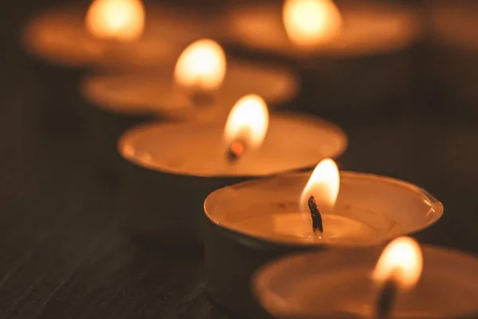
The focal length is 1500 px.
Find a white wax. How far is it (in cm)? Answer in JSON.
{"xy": [340, 226], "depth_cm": 24.3}
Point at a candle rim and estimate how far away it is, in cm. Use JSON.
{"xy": [344, 175], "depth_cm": 24.3}
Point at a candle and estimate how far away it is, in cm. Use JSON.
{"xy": [211, 165], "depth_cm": 27.4}
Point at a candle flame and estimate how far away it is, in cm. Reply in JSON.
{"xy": [322, 187], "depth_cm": 23.2}
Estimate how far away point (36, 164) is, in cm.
29.9
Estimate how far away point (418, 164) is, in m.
0.297
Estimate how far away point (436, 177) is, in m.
0.290
